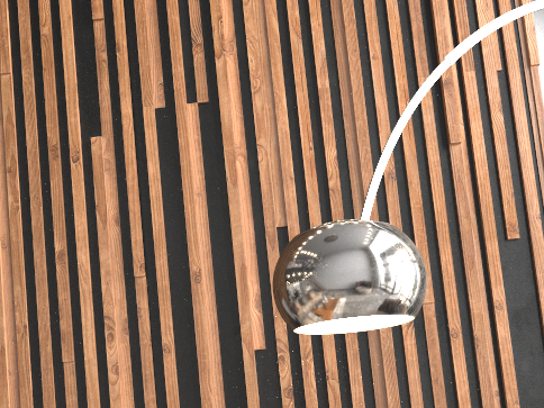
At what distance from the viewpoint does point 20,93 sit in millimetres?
3892

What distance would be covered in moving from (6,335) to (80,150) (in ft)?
2.52

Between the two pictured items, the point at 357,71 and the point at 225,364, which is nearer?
the point at 225,364

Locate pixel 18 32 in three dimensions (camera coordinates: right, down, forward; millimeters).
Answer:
(-1010, -679, 3958)

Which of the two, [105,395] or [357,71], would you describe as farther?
[357,71]

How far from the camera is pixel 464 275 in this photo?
3.71m

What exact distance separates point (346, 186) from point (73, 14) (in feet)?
4.21

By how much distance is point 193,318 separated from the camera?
12.0 ft

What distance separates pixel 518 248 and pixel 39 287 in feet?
5.91

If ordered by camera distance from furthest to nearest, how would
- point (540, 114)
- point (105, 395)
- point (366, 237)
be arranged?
point (540, 114) → point (105, 395) → point (366, 237)

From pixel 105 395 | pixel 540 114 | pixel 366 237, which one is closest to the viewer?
pixel 366 237

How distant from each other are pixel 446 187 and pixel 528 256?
0.40m

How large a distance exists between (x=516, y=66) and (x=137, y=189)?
1508 mm

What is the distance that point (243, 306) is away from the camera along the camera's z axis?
3637mm

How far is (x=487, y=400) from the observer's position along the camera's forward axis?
11.7 ft

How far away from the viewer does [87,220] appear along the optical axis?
3761 millimetres

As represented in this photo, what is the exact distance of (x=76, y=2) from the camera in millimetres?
3989

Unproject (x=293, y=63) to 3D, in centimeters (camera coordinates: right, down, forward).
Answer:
(8, -53, 390)

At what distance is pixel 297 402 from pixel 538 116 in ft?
4.63

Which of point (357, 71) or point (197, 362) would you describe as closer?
point (197, 362)

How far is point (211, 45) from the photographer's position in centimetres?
394

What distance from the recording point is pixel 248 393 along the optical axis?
3.55 m

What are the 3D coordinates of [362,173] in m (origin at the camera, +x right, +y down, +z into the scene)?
(0.34, -0.11, 3.78)
